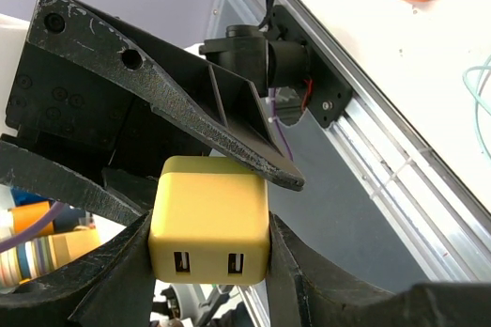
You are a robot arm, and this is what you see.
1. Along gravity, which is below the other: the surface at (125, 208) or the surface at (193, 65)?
The surface at (193, 65) is lower.
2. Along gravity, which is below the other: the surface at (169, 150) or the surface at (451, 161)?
It's the surface at (451, 161).
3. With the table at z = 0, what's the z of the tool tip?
The drop is 11.6 inches.
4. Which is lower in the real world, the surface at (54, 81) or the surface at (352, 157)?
It's the surface at (352, 157).
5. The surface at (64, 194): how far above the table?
It's 13.6 inches up.
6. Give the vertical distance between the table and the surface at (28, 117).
Its height is 14.0 inches.
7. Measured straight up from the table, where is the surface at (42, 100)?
Its height is 13.7 inches.
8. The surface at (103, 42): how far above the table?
Its height is 12.7 inches.
